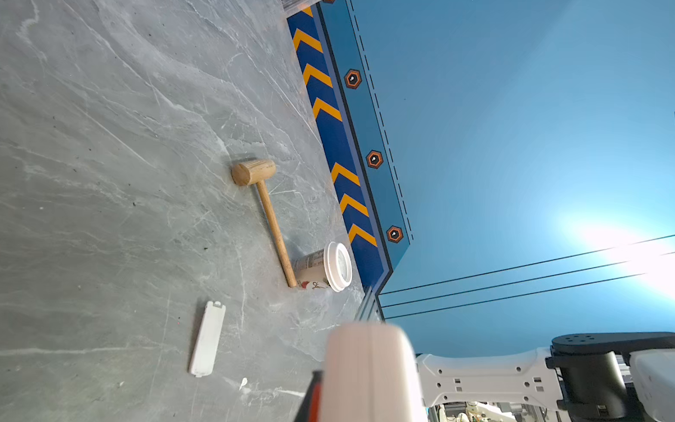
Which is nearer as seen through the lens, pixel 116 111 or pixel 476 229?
pixel 116 111

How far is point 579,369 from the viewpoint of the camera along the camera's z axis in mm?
331

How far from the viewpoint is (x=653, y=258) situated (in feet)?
2.026

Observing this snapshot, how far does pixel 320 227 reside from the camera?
598mm

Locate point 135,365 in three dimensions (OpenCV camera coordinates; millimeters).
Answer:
(-150, 109, 224)

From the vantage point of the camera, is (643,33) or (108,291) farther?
(643,33)

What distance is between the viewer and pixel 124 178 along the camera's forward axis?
9.98 inches

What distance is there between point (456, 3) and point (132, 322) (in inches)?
31.37

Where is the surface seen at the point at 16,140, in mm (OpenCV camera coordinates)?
(-201, -41, 197)

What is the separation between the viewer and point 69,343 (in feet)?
0.633

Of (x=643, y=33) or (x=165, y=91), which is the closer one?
(x=165, y=91)

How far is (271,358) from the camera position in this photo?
36.3cm

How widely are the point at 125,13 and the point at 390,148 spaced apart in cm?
56.9

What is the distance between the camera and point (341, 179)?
2.629 feet

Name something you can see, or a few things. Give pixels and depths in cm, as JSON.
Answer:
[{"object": "wooden mallet", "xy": [272, 221], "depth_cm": 41.9}, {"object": "shiny grey stone-like bench", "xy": [87, 193], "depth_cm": 22.5}, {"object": "cup", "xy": [328, 268], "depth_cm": 42.3}, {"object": "thin flat white cover", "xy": [208, 337], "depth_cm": 28.1}]

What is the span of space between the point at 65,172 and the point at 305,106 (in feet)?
1.715

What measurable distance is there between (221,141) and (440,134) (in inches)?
20.88

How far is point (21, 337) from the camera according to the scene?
175 mm
